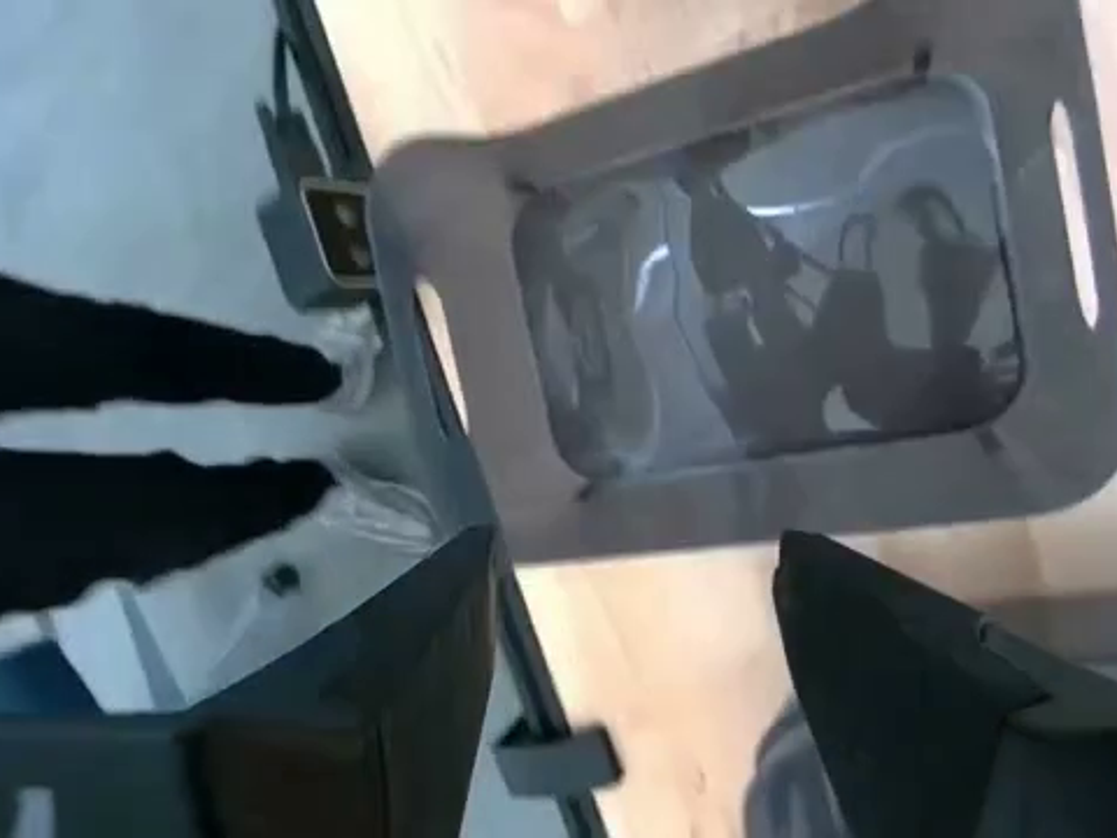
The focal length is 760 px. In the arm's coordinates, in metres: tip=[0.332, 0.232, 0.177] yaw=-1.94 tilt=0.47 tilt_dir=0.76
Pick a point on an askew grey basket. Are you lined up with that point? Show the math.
Askew grey basket: at (866, 380)
Where the gripper would land: (819, 397)
Offset right in the picture ~ 0.015 m
Offset up in the picture ~ 0.007 m
Picture right, in the arm's axes = (cos(yaw), sin(yaw)) = (cos(-1.94), sin(-1.94)) = (-0.361, -0.933)
Picture up, in the arm's axes = (-sin(yaw), cos(yaw)) = (0.933, -0.361)
Move = offset right * picture right + offset up * picture up = 0.015 * (-0.361, -0.933) + 0.007 * (0.933, -0.361) = (0.001, -0.017) m
Goal = tip + move = (0.332, 0.232) + (0.001, -0.017) = (0.333, 0.215) m
Length of the move = sqrt(0.001**2 + (-0.017)**2) = 0.017 m
Lined up (within 0.02 m)? 0.017 < 0.02, so yes
